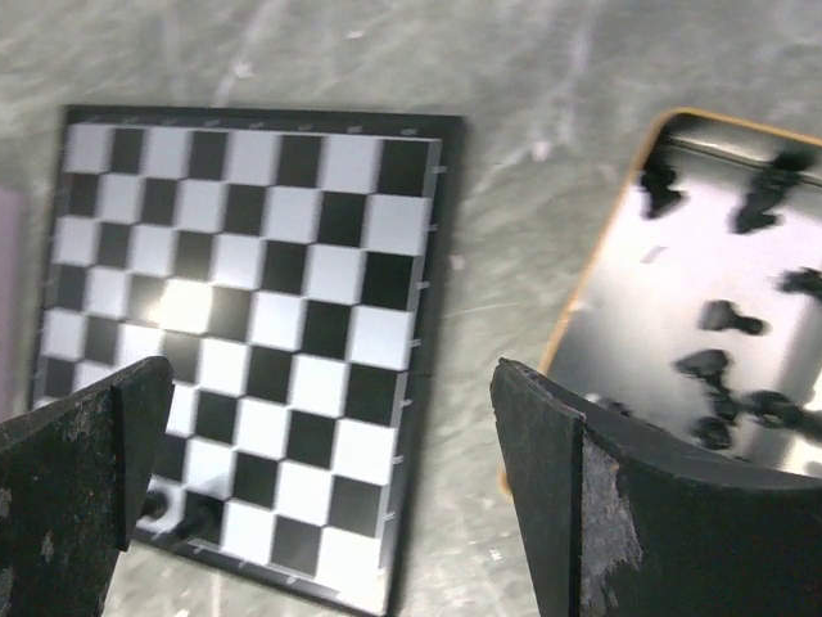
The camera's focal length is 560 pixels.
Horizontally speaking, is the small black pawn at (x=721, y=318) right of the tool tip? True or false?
True.
